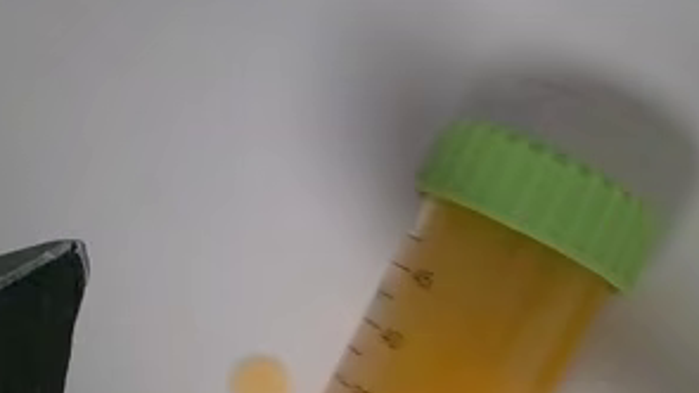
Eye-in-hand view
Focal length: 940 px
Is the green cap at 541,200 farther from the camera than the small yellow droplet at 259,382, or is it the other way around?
small yellow droplet
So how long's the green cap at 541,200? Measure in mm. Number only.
35
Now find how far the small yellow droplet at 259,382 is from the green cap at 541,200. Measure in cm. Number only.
6.8
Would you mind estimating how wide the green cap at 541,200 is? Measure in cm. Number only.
1.3
